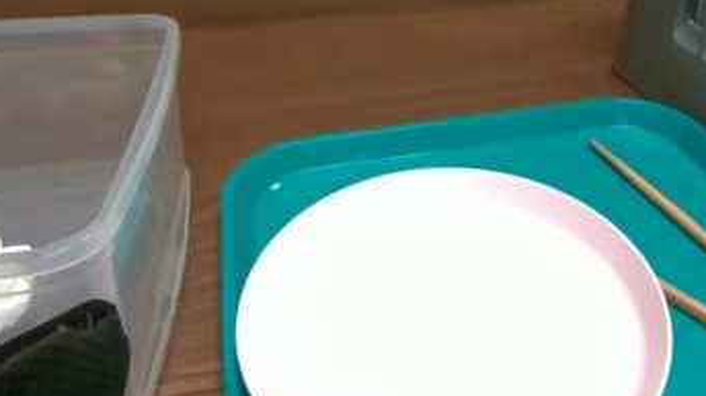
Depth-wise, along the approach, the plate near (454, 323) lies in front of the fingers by six inches.
